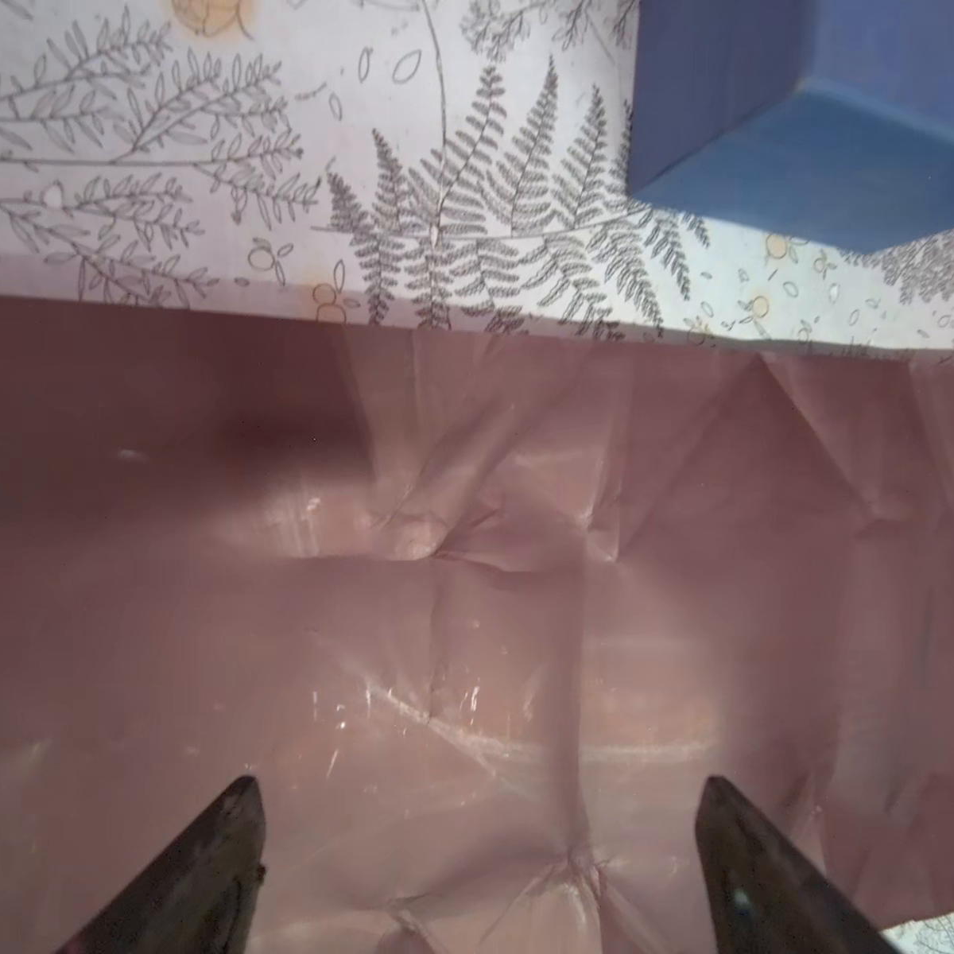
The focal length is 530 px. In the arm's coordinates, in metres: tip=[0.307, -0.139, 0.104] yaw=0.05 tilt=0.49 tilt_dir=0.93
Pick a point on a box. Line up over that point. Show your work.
Box: pixel (858, 108)
Where the gripper would land: (387, 633)
Offset right in the image: about 0.107 m
Offset up in the image: about 0.138 m
Image right, in the arm's axes = (cos(yaw), sin(yaw)) = (cos(0.05), sin(0.05)) = (0.999, 0.050)
Image up, in the arm's axes = (-sin(yaw), cos(yaw)) = (-0.050, 0.999)
Move = offset right * image right + offset up * image up = 0.107 * (0.999, 0.050) + 0.138 * (-0.050, 0.999) = (0.100, 0.143) m
Goal = tip + move = (0.307, -0.139) + (0.100, 0.143) = (0.407, 0.004) m
Distance to move = sqrt(0.100^2 + 0.143^2) = 0.174 m
Already lined up (within 0.02 m)? 0.174 >= 0.02, so no
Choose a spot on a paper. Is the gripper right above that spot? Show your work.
Paper: pixel (403, 579)
Where the gripper would land: (387, 633)
Offset right in the image: about 0.006 m
Offset up in the image: about 0.018 m
Image right, in the arm's axes = (cos(yaw), sin(yaw)) = (cos(0.05), sin(0.05)) = (0.999, 0.050)
Image up, in the arm's axes = (-sin(yaw), cos(yaw)) = (-0.050, 0.999)
Move = offset right * image right + offset up * image up = 0.006 * (0.999, 0.050) + 0.018 * (-0.050, 0.999) = (0.005, 0.018) m
Goal = tip + move = (0.307, -0.139) + (0.005, 0.018) = (0.312, -0.121) m
Distance to move = sqrt(0.005^2 + 0.018^2) = 0.019 m
Lined up (within 0.02 m)? 0.019 < 0.02, so yes
